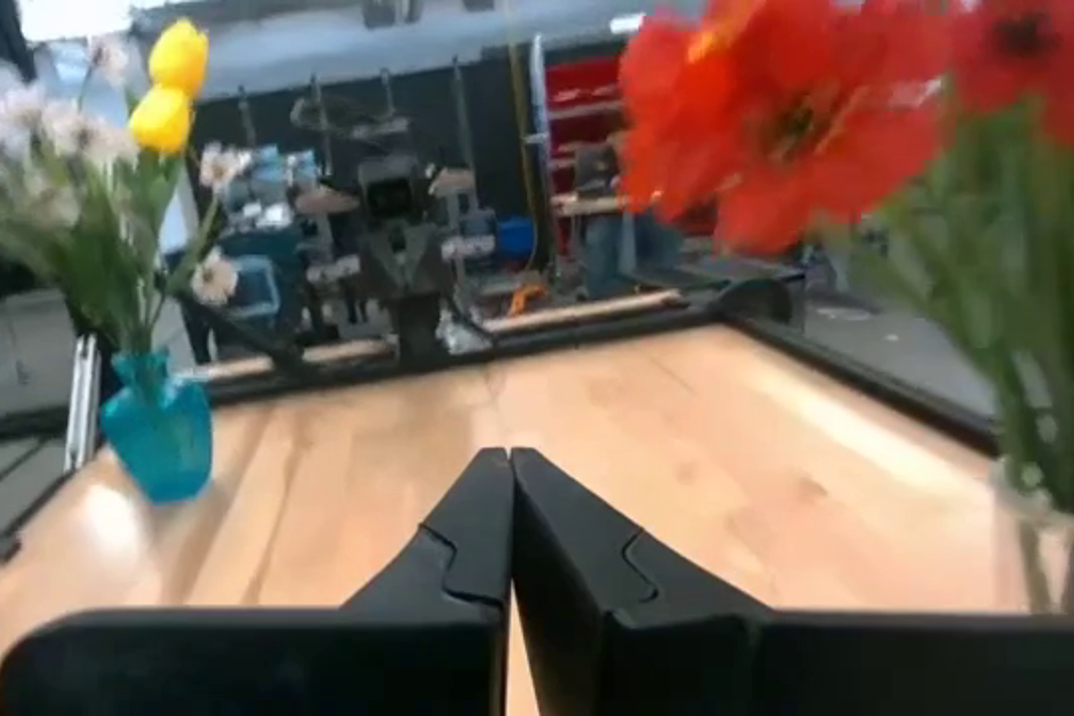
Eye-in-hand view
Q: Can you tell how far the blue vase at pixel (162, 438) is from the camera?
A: The depth is 51.9 cm.
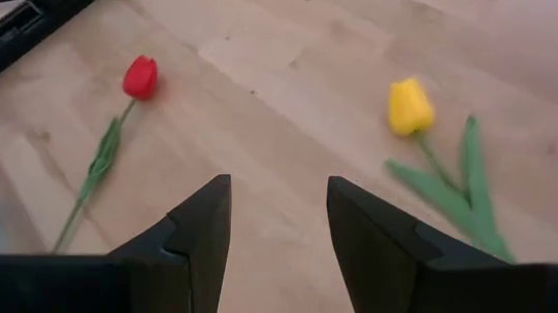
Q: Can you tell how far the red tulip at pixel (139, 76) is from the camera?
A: The depth is 34.2 cm.
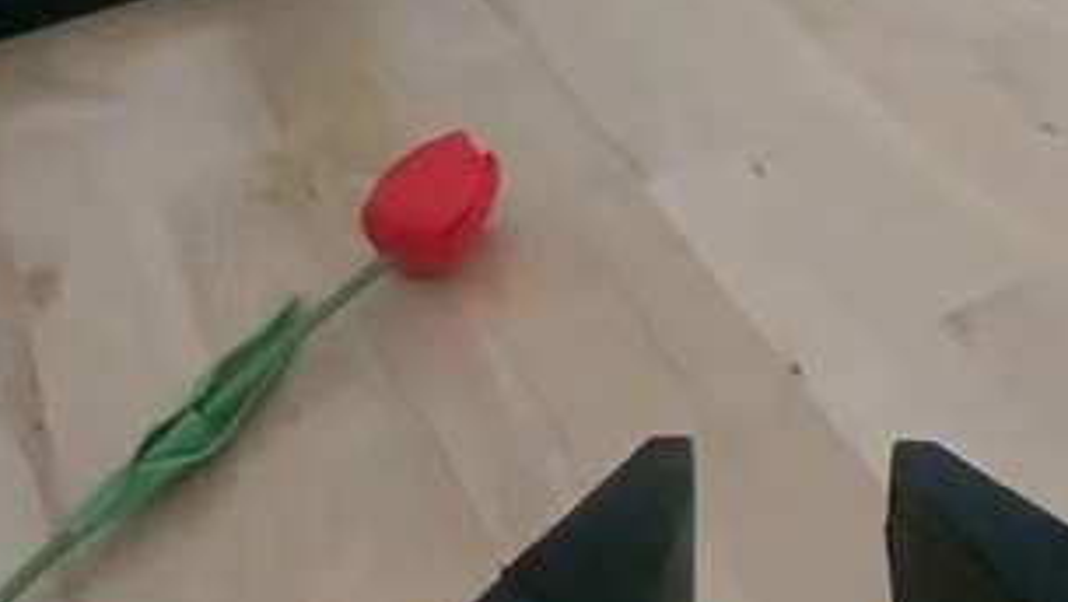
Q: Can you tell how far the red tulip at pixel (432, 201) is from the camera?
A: The depth is 33.4 cm.
